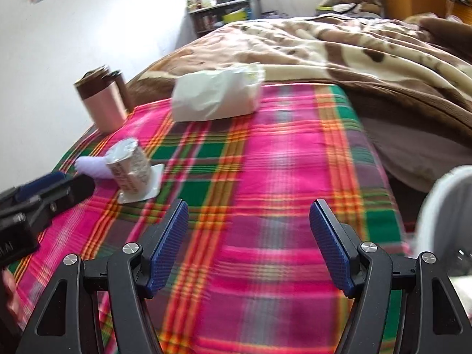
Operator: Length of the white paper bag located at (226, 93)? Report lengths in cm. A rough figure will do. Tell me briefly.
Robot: 14 cm.
